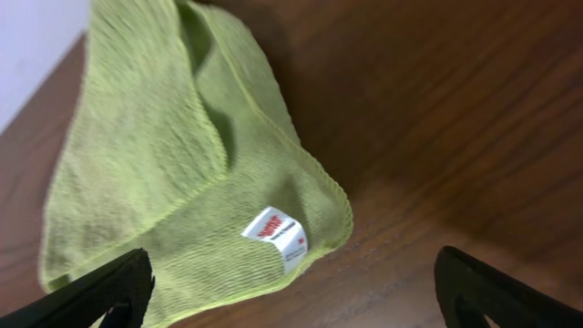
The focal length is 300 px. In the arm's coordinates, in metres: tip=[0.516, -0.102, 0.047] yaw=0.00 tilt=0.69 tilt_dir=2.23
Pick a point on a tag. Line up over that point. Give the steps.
Tag: pixel (274, 228)
Where the gripper would land: (337, 246)
Error right in the picture ≈ -0.030 m
Error up in the picture ≈ 0.008 m
Picture right, in the arm's axes = (cos(yaw), sin(yaw)) = (cos(0.00), sin(0.00)) = (1.000, 0.000)
Picture up, in the arm's axes = (-sin(yaw), cos(yaw)) = (0.000, 1.000)
Move = error right × picture right + error up × picture up = -0.030 × (1.000, 0.000) + 0.008 × (0.000, 1.000) = (-0.030, 0.008) m
Goal = tip + move = (0.516, -0.102) + (-0.030, 0.008) = (0.486, -0.094) m
Distance to move = √((-0.030)² + 0.008²) = 0.031 m
Already lined up (within 0.02 m)? 0.031 ≥ 0.02, so no
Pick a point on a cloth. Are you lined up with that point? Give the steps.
Cloth: pixel (185, 156)
Where the gripper would land: (337, 246)
Error right in the picture ≈ -0.088 m
Error up in the picture ≈ 0.046 m
Picture right, in the arm's axes = (cos(yaw), sin(yaw)) = (cos(0.00), sin(0.00)) = (1.000, 0.000)
Picture up, in the arm's axes = (-sin(yaw), cos(yaw)) = (0.000, 1.000)
Move = error right × picture right + error up × picture up = -0.088 × (1.000, 0.000) + 0.046 × (0.000, 1.000) = (-0.088, 0.046) m
Goal = tip + move = (0.516, -0.102) + (-0.088, 0.046) = (0.428, -0.056) m
Distance to move = √((-0.088)² + 0.046²) = 0.099 m
Lined up (within 0.02 m)? 0.099 ≥ 0.02, so no
